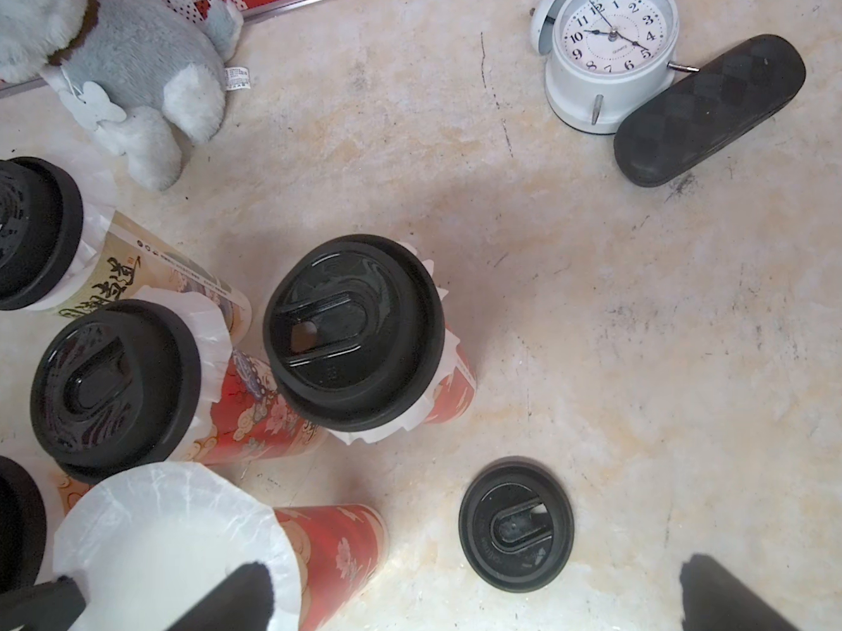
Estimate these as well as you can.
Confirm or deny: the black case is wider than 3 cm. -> Yep
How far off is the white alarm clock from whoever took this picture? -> The distance from the camera to the white alarm clock comes out to 36.5 cm.
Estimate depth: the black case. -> The depth of the black case is 34.9 cm.
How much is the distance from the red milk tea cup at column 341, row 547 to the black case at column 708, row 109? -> Straight-line distance, the red milk tea cup to the black case: 41.7 cm.
